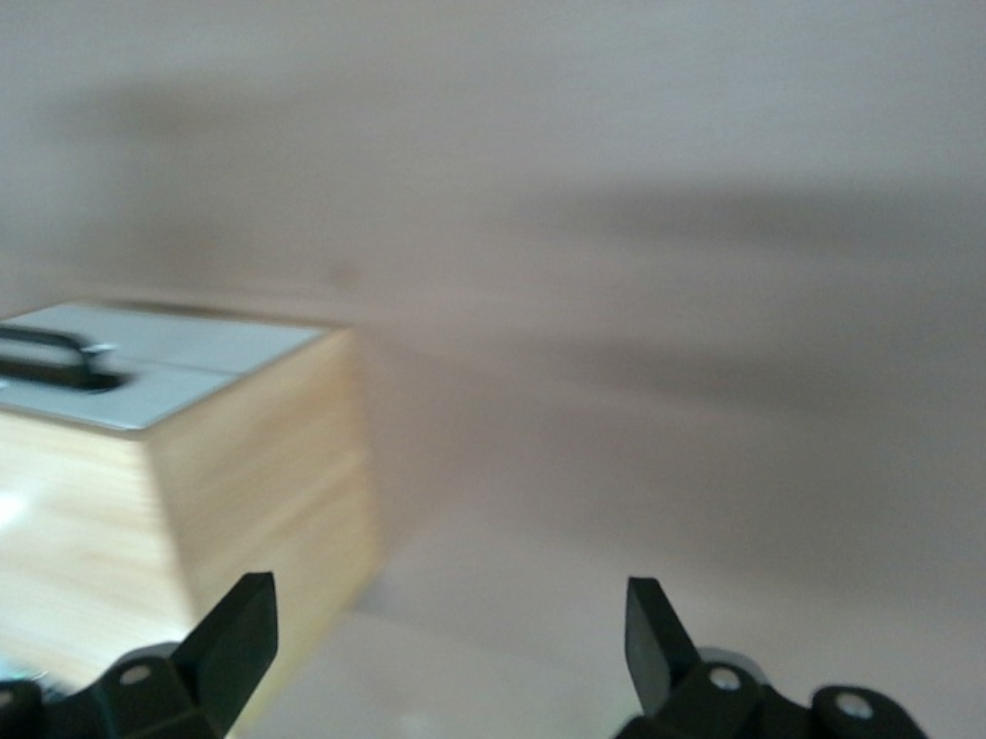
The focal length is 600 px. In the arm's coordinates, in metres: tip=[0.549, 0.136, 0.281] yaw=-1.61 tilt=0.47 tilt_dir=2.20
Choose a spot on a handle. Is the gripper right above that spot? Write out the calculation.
Handle: at (80, 376)
Where the gripper would land: (629, 310)
Gap right in the picture ≈ -0.325 m
Gap up in the picture ≈ -0.032 m
Picture right, in the arm's axes = (cos(yaw), sin(yaw)) = (cos(-1.61), sin(-1.61)) = (-0.039, -0.999)
Picture up, in the arm's axes = (-sin(yaw), cos(yaw)) = (0.999, -0.039)
Move = gap right × picture right + gap up × picture up = -0.325 × (-0.039, -0.999) + (-0.032) × (0.999, -0.039) = (-0.019, 0.326) m
New position = tip + move = (0.549, 0.136) + (-0.019, 0.326) = (0.530, 0.462) m
Length of the move = √((-0.019)² + 0.326²) = 0.327 m
Lined up (within 0.02 m)? 0.327 ≥ 0.02, so no
